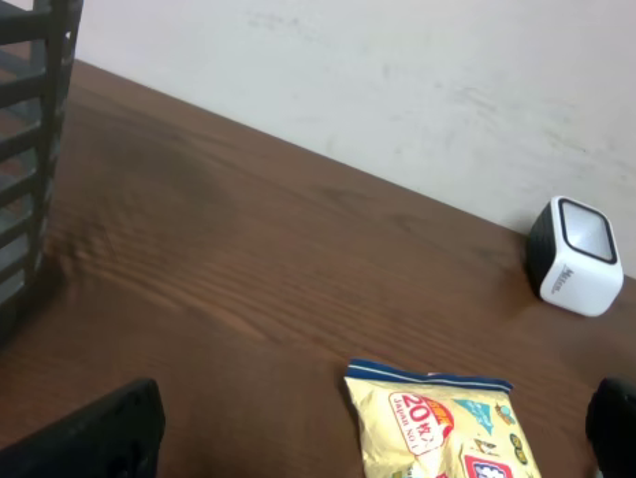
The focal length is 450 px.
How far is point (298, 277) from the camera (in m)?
0.384
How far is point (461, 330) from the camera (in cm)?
40.7
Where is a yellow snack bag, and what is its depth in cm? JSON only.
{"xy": [443, 444], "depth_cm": 25.5}
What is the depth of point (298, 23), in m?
0.528
